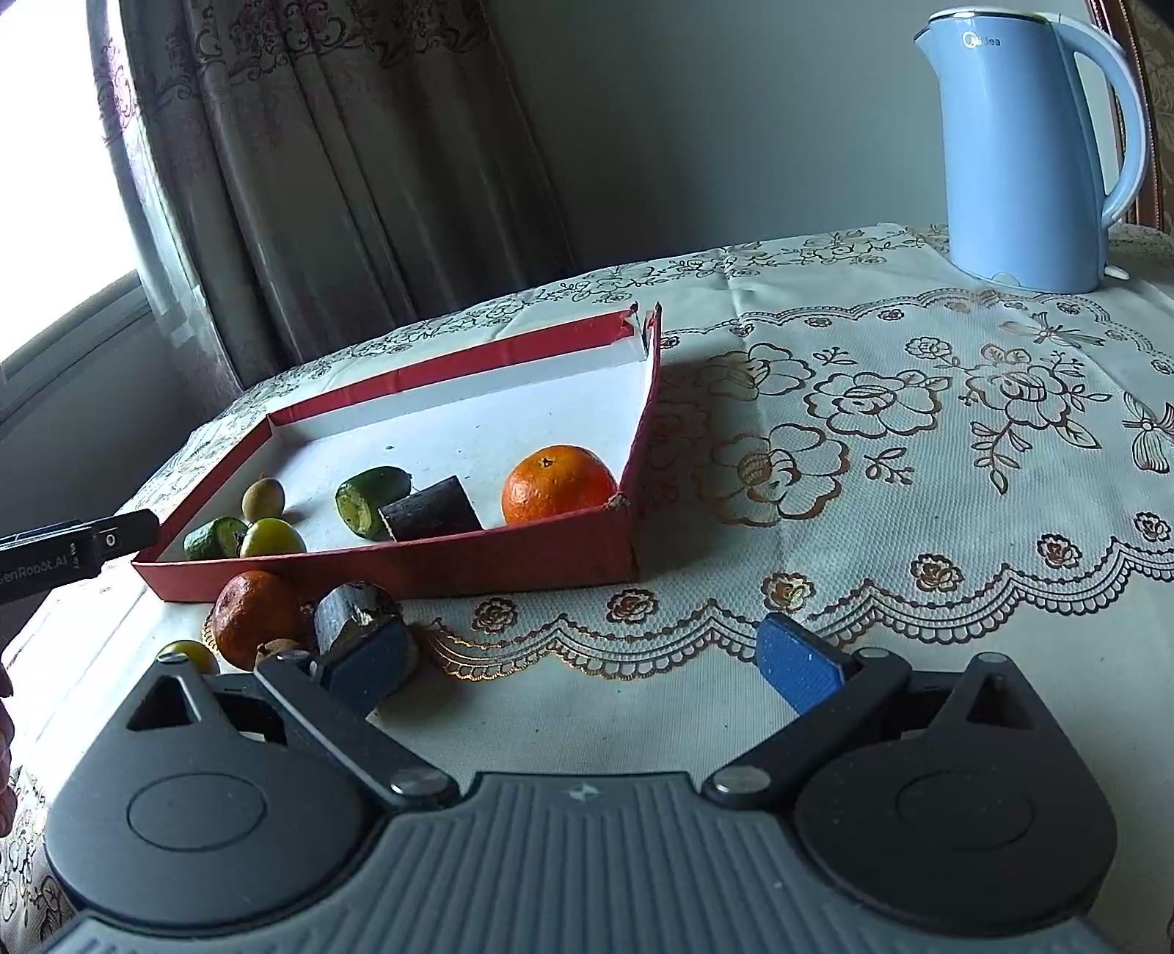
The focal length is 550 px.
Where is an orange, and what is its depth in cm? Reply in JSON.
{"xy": [560, 483], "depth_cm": 19.4}
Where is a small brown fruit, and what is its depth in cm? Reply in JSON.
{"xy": [263, 497], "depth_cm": 29.5}
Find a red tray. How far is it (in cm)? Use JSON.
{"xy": [470, 566], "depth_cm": 19.3}
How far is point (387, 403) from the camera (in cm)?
37.6
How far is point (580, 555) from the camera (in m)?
0.185
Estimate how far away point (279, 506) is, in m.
0.305
